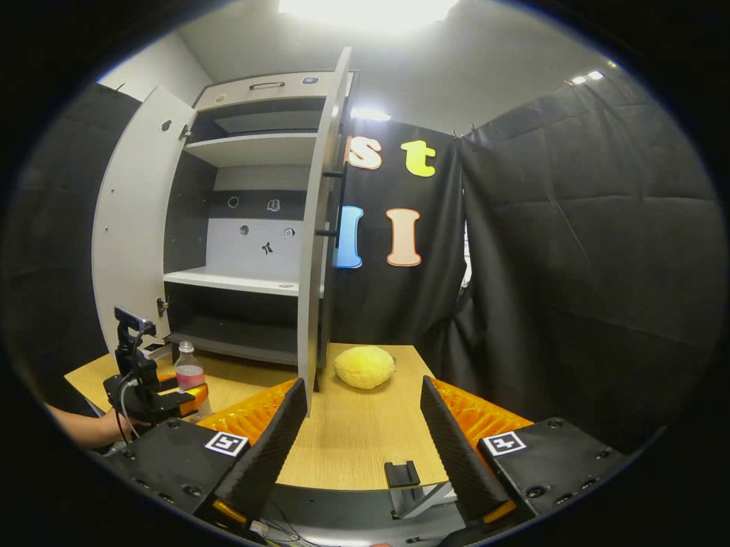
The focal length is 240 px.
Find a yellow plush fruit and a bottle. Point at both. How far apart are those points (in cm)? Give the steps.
Yellow plush fruit: pixel (364, 363), depth ≈ 67.8 cm
Bottle: pixel (188, 369), depth ≈ 31.0 cm
Offset across the image ≈ 32.5 cm
Depth offset = 67.8 - 31.0 = 36.8 cm
Total distance = √(offset across the image² + depth offset²) = √(32.5² + 36.8²) = 49.1 cm
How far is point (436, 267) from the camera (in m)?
1.10
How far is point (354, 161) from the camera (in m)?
1.03
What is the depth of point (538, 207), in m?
0.63
